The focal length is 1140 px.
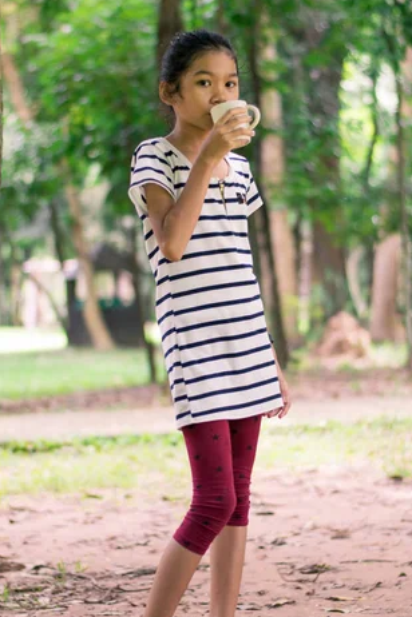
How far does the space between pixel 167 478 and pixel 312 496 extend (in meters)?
1.14

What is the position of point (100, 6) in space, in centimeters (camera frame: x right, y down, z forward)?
(-130, -374, 1421)

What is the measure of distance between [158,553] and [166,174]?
8.96ft

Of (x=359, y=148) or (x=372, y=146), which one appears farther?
(x=359, y=148)

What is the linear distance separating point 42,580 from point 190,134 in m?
2.44

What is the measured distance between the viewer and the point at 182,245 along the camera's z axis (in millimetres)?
3177

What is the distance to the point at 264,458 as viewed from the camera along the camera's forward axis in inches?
333

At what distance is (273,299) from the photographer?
45.2 feet

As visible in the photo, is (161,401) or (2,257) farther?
(2,257)

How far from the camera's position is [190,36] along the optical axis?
3.43 metres

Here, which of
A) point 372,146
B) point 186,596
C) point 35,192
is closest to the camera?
point 186,596

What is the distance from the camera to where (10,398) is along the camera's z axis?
47.8 feet

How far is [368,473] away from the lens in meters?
7.63

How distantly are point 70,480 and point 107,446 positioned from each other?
5.26ft

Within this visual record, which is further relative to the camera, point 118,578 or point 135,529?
point 135,529

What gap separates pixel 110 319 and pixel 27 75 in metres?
8.60

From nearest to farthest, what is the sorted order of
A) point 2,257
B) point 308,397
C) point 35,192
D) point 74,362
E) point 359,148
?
point 308,397, point 35,192, point 74,362, point 359,148, point 2,257

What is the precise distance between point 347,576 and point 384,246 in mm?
19633

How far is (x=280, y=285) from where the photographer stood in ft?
63.2

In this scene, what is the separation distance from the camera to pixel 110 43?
13.1 m

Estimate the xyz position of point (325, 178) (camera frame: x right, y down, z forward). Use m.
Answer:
(1.71, -1.87, 16.39)

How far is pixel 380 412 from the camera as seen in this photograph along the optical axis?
35.3 ft

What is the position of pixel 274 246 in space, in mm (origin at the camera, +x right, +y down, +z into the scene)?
(1169, -1055, 19411)
